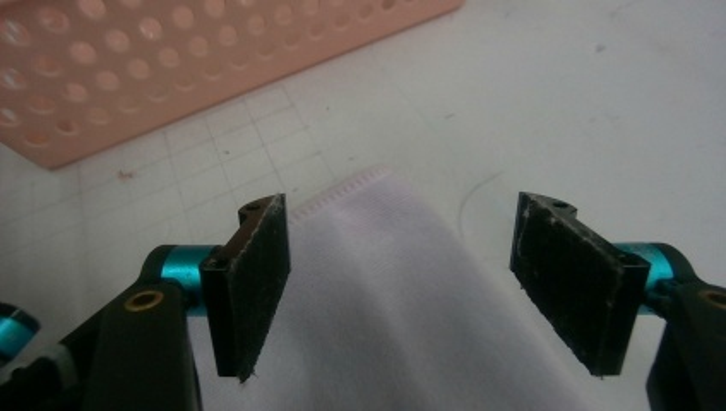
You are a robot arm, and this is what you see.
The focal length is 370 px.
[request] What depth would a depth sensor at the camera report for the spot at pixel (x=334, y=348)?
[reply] 13.9 centimeters.
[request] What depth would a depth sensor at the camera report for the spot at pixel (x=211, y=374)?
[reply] 13.1 centimeters.
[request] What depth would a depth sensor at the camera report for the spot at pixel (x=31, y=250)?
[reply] 17.4 centimeters.
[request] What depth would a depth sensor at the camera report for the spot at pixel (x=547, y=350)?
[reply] 13.2 centimeters.
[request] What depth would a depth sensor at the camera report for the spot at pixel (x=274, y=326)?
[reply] 14.6 centimeters.
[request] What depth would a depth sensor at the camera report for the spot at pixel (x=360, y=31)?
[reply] 22.0 centimeters.
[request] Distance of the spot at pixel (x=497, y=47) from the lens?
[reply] 22.0 centimeters.
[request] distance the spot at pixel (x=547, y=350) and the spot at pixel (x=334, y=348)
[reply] 7.7 centimeters.
